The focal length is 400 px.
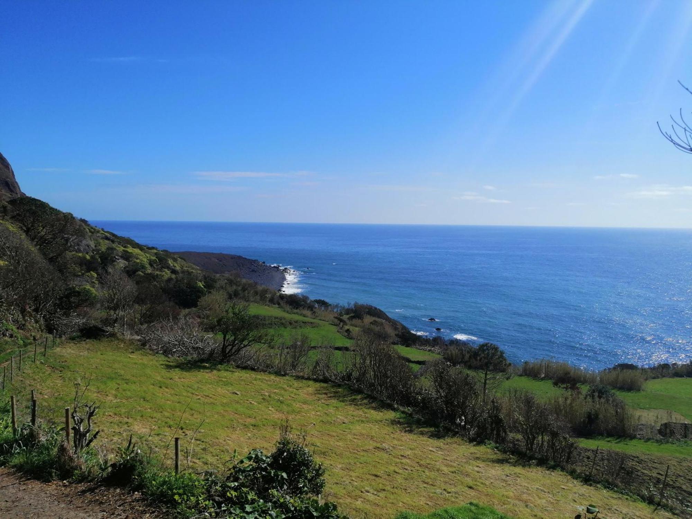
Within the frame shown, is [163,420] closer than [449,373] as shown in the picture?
Yes

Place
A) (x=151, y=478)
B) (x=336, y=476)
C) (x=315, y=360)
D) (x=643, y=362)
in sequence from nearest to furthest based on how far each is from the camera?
(x=151, y=478) < (x=336, y=476) < (x=315, y=360) < (x=643, y=362)

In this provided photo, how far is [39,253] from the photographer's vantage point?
32.2 meters

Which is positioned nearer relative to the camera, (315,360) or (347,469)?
(347,469)

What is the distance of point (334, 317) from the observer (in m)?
60.4

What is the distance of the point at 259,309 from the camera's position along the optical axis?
174 feet

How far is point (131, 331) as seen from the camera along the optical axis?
90.5 feet

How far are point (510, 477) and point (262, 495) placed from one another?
13.1 meters

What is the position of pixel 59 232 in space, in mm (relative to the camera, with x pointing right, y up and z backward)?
(-29179, 2729, -40219)

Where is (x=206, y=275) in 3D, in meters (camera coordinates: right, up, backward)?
(-22.36, -2.52, -63.28)

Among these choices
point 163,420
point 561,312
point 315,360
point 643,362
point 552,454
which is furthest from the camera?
point 561,312

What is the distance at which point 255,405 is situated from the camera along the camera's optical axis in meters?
19.3

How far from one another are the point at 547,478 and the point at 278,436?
39.1 feet

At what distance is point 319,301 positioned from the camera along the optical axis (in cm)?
7244

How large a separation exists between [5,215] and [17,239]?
13.9 metres

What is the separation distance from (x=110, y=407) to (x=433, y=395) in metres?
17.0

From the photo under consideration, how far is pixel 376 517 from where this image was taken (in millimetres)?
9312

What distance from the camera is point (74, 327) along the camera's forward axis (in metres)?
24.5

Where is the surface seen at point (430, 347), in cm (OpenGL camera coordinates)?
(1096, -1145, -5119)

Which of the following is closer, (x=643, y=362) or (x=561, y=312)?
(x=643, y=362)

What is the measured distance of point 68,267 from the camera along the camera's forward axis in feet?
115

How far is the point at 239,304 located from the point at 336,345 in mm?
12790

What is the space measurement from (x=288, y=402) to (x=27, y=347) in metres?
13.2
